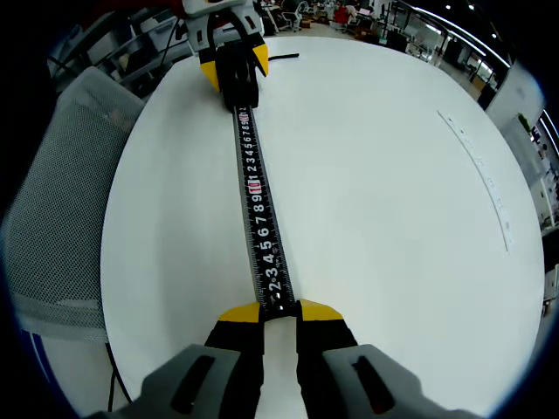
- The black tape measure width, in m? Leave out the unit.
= 0.024
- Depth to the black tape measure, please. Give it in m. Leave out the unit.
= 0.121
